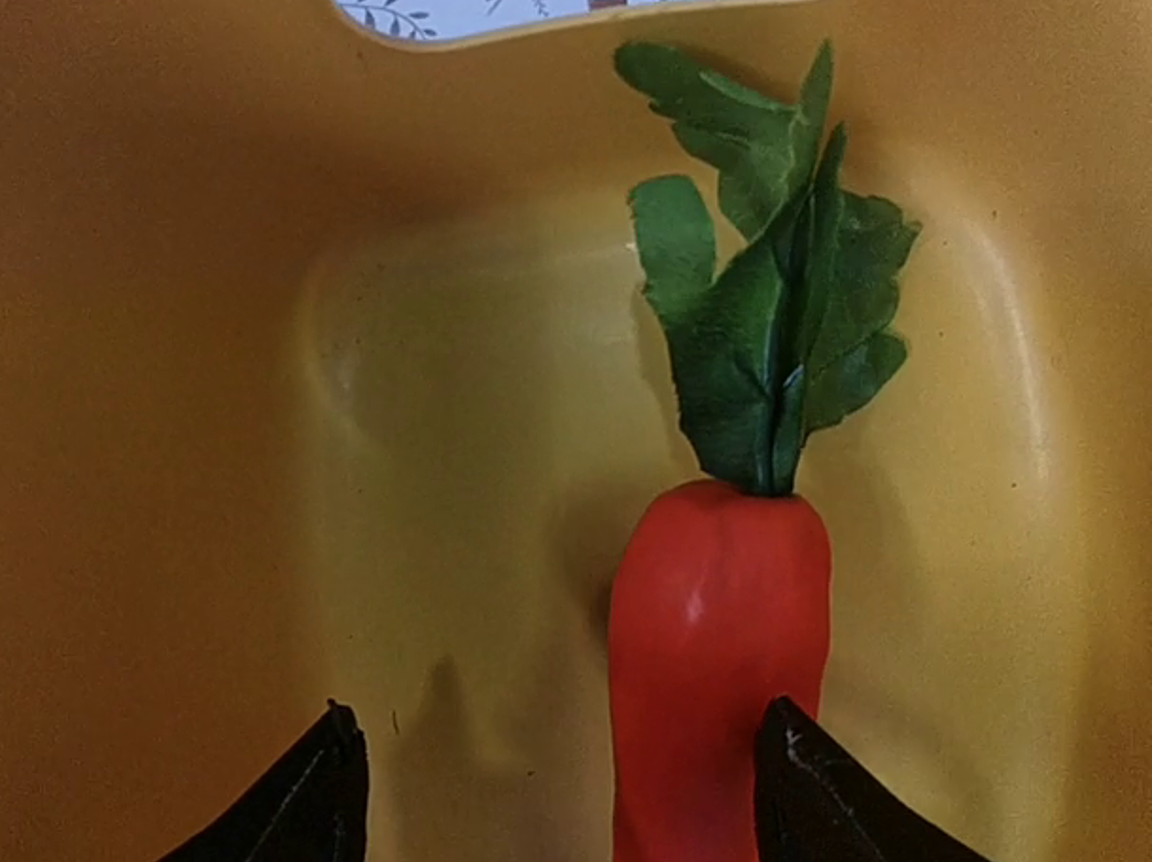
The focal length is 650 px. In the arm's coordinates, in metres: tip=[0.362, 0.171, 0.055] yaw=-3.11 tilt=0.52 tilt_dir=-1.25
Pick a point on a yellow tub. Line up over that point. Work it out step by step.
Yellow tub: pixel (309, 428)
Going straight down, the gripper lands at: (591, 645)
Gap right in the image ≈ -0.067 m
Gap up in the image ≈ 0.051 m
Image right, in the arm's axes = (cos(yaw), sin(yaw)) = (cos(-3.11), sin(-3.11)) = (-1.000, -0.032)
Image up, in the arm's axes = (-sin(yaw), cos(yaw)) = (0.032, -1.000)
Move = gap right × image right + gap up × image up = -0.067 × (-1.000, -0.032) + 0.051 × (0.032, -1.000) = (0.069, -0.049) m
New position = tip + move = (0.362, 0.171) + (0.069, -0.049) = (0.431, 0.122) m
Distance to move = √(0.069² + (-0.049)²) = 0.085 m
Lined up already (within 0.02 m)? 0.085 ≥ 0.02, so no
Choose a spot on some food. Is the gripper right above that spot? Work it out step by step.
Food: pixel (780, 335)
Going straight down, the gripper lands at: (591, 645)
Gap right in the image ≈ 0.038 m
Gap up in the image ≈ 0.064 m
Image right, in the arm's axes = (cos(yaw), sin(yaw)) = (cos(-3.11), sin(-3.11)) = (-1.000, -0.032)
Image up, in the arm's axes = (-sin(yaw), cos(yaw)) = (0.032, -1.000)
Move = gap right × image right + gap up × image up = 0.038 × (-1.000, -0.032) + 0.064 × (0.032, -1.000) = (-0.036, -0.065) m
New position = tip + move = (0.362, 0.171) + (-0.036, -0.065) = (0.326, 0.106) m
Distance to move = √((-0.036)² + (-0.065)²) = 0.074 m
Lined up (within 0.02 m)? 0.074 ≥ 0.02, so no
